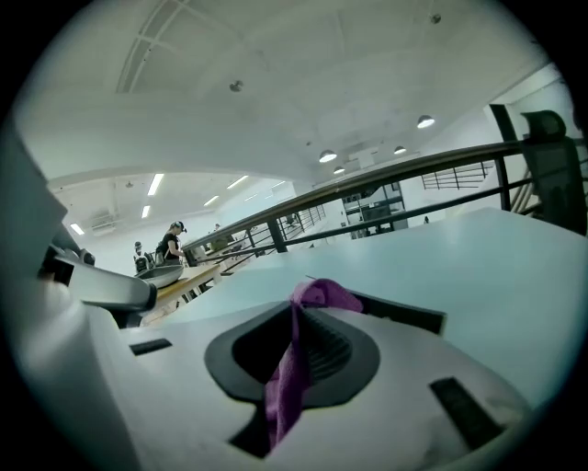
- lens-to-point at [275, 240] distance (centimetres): 88
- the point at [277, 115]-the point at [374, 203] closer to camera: point at [277, 115]
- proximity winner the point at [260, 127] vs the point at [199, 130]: point at [199, 130]
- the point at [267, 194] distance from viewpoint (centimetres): 580
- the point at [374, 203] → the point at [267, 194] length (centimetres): 536
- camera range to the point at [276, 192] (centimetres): 572
